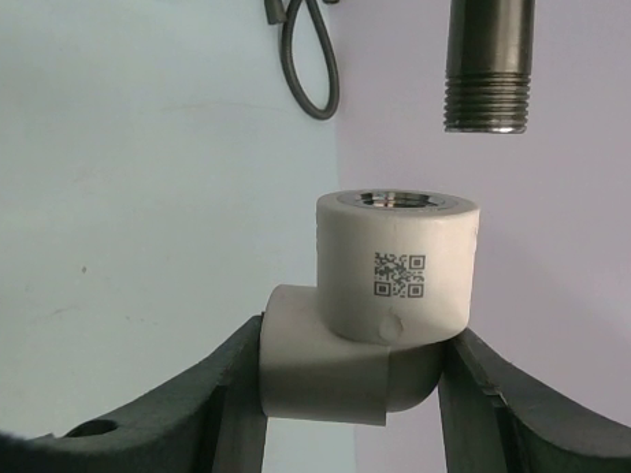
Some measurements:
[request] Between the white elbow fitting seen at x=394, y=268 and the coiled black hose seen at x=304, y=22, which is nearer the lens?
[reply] white elbow fitting
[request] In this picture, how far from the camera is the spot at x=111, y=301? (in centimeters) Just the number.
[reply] 42.8
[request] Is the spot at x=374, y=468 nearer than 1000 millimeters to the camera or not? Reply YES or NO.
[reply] YES
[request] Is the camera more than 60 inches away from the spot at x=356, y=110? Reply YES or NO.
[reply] NO
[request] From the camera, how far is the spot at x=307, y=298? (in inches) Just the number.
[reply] 5.0
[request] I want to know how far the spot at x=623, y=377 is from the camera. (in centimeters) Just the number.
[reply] 63.1
